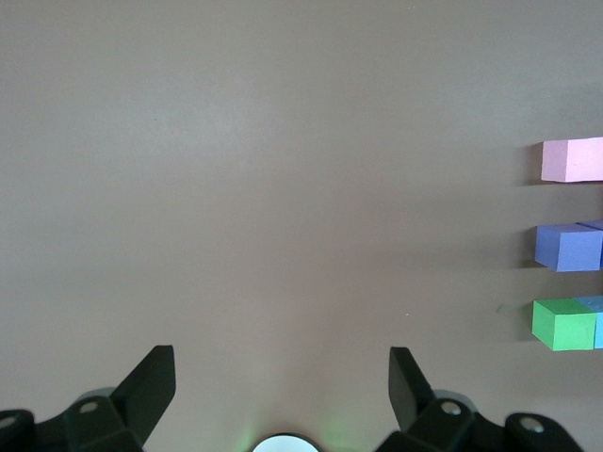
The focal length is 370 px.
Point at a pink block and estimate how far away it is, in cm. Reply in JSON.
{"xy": [570, 160], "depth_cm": 50.0}
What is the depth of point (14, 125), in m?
0.603
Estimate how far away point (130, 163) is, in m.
0.605
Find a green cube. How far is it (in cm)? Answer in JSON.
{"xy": [563, 322], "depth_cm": 55.9}
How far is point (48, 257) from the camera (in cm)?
64.8
